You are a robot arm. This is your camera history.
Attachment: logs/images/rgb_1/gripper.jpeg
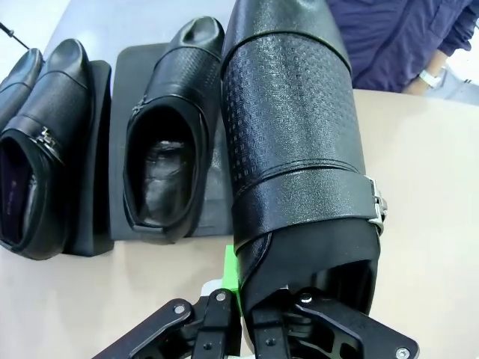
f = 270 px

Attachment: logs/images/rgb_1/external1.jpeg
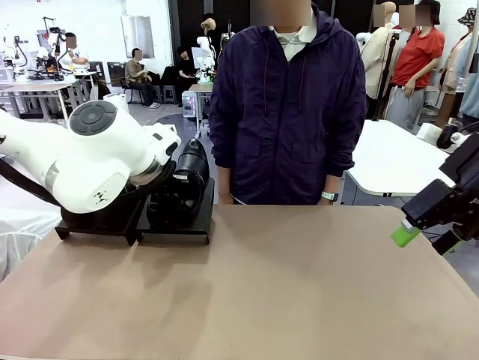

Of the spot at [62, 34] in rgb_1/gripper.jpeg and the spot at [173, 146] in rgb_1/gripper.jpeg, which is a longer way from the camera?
the spot at [62, 34] in rgb_1/gripper.jpeg
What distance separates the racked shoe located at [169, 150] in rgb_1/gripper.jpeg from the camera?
0.256 m
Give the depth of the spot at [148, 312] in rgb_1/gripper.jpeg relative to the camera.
0.316 m
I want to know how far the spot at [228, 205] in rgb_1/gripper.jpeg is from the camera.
0.304 m
